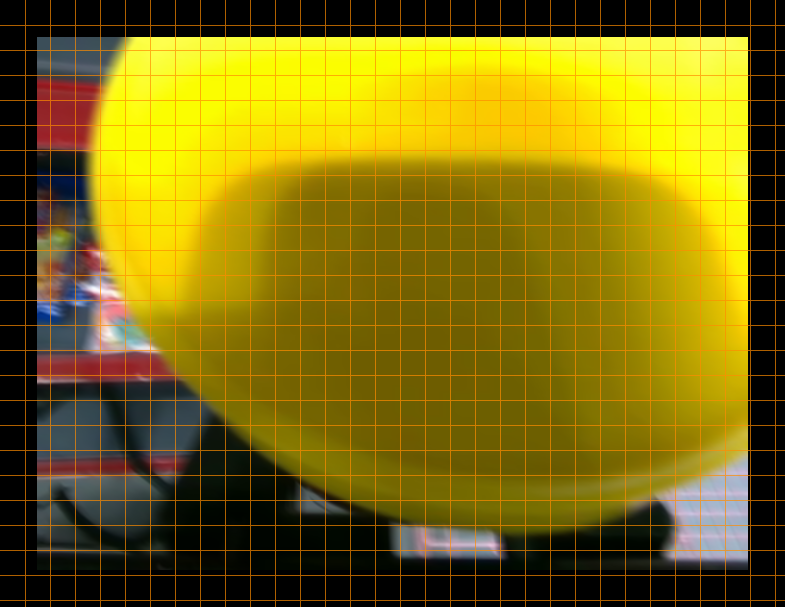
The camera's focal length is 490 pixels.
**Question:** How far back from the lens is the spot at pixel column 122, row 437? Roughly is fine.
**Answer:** 89 centimeters

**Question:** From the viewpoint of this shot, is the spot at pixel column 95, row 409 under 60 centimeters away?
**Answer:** no

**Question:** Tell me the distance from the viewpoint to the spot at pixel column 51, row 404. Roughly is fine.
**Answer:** 88 centimeters

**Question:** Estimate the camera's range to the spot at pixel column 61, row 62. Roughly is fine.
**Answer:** 27 centimeters

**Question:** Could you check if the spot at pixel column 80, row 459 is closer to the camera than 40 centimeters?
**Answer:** no

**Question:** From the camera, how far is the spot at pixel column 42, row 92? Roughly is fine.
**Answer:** 26 centimeters

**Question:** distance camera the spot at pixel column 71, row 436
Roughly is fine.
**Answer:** 87 centimeters

